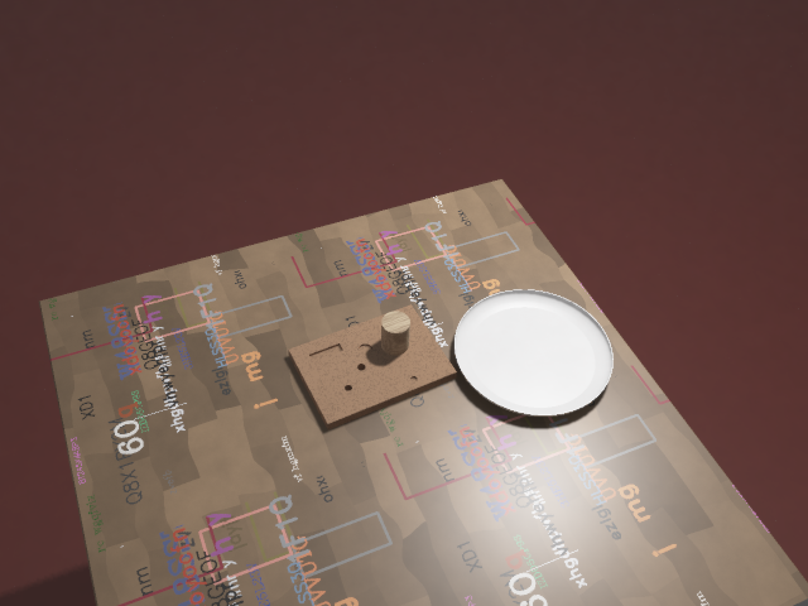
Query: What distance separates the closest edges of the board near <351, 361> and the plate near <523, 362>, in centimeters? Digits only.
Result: 0.6
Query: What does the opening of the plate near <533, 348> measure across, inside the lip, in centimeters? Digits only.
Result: 20.7
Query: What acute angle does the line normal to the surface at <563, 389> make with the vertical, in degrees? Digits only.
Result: 0
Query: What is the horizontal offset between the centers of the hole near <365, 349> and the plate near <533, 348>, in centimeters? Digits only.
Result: 22.1
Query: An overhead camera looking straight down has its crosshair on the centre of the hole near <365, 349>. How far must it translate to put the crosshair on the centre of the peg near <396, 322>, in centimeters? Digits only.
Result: 4.0
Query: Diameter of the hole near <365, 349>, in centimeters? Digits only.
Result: 1.9
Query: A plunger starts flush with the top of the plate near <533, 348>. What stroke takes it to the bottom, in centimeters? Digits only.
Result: 1.4
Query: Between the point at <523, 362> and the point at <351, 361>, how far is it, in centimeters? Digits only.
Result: 22.6
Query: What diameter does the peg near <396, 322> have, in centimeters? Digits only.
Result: 3.7
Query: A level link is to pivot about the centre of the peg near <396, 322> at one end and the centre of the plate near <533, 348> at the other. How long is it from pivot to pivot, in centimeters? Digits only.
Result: 18.2
